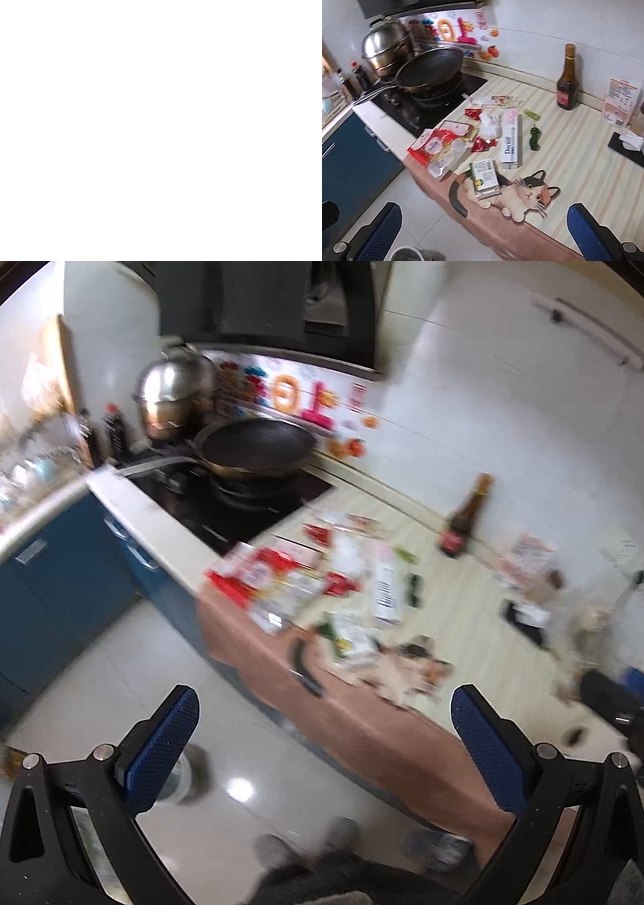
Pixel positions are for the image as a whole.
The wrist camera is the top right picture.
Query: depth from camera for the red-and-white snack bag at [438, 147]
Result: I'd estimate 65 centimeters.
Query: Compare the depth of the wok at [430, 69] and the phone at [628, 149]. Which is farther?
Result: The farther one is the wok.
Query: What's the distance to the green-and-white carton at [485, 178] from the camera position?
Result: About 52 centimeters.
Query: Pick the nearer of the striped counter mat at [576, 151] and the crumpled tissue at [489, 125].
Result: The striped counter mat sits closer.
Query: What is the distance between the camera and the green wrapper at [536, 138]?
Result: The depth is 60 centimeters.
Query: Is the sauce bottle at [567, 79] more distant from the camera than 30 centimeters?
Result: yes
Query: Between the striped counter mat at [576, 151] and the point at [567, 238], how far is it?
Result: Close to 26 centimeters.
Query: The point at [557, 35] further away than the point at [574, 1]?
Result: yes
